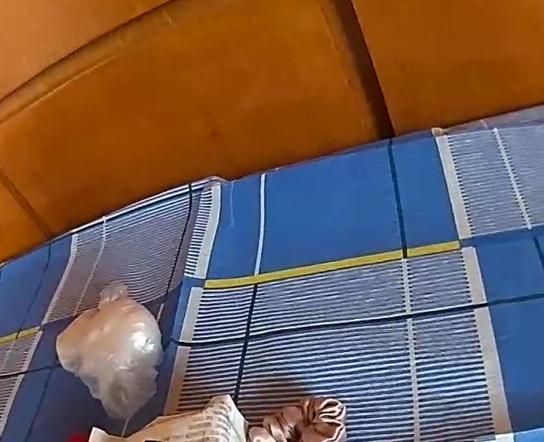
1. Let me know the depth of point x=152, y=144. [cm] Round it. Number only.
43
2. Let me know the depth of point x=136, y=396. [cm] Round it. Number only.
26
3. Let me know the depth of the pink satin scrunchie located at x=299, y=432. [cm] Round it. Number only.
20
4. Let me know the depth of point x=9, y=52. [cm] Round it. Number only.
38
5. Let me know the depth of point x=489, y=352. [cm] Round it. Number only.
21
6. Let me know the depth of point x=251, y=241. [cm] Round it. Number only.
33
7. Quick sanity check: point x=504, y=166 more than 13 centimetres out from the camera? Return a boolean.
true
